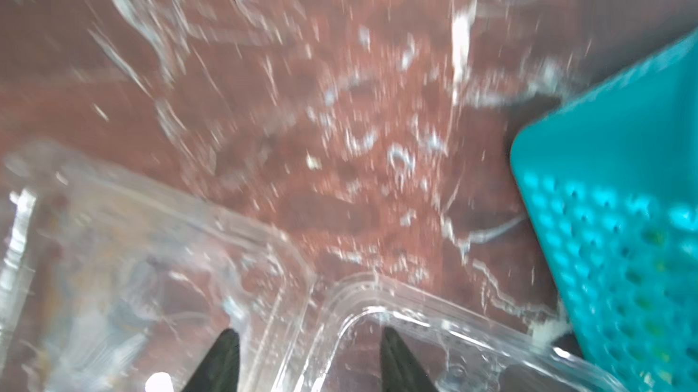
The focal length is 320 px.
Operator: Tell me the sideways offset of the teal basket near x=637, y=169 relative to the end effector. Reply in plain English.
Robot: Centering the tool tip on the teal basket near x=637, y=169 calls for a sideways translation of 108 mm to the right.
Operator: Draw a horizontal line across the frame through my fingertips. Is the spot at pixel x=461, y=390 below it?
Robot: Yes.
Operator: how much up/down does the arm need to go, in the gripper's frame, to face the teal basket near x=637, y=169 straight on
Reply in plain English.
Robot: Aligning the fingers with the teal basket near x=637, y=169, as seen in the wrist camera, takes a vertical move of 39 mm up.
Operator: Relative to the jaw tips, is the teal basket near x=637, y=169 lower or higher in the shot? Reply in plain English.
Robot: The teal basket near x=637, y=169 is higher in the shot.
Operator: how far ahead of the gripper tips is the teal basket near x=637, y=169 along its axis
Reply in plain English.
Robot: Ignoring sideways offset, the teal basket near x=637, y=169 is ahead of the fingertips along the approach axis by 29 mm.
